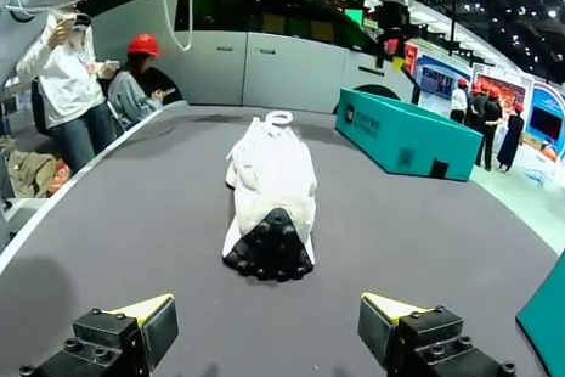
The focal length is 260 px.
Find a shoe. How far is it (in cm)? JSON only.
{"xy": [271, 179], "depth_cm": 22.3}
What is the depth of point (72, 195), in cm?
33.9
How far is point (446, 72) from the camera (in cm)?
456.6
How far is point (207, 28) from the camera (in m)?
2.117
